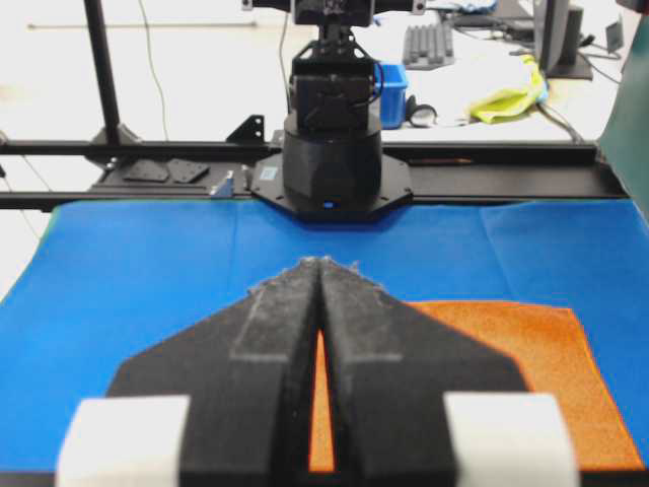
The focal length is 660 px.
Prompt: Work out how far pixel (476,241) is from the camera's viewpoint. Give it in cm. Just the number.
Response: 60.6

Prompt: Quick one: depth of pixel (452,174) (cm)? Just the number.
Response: 71.5

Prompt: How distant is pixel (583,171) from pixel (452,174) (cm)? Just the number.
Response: 14.7

